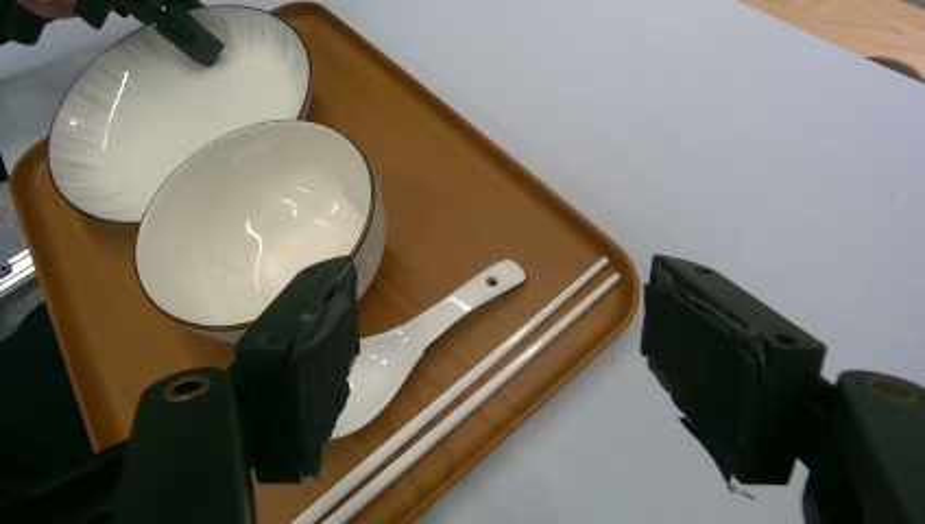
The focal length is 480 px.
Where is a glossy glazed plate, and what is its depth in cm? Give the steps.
Pixel: (151, 103)
Endpoints: (54, 179), (289, 27)
Size in pixels = √((289 − 54)² + (179 − 27)²) = 280 px
Physical size ≈ 18.3 cm
Depth = focal length × physical size / size in pixels = 480 × 18.3 / 280 = 31.4 cm
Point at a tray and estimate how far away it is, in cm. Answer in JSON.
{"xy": [476, 215], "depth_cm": 27.9}
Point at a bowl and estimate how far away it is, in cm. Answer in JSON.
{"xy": [267, 206], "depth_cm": 25.2}
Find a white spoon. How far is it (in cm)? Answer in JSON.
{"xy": [389, 354], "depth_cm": 23.1}
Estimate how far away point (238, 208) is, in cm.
24.8
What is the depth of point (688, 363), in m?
0.082
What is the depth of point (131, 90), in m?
0.344
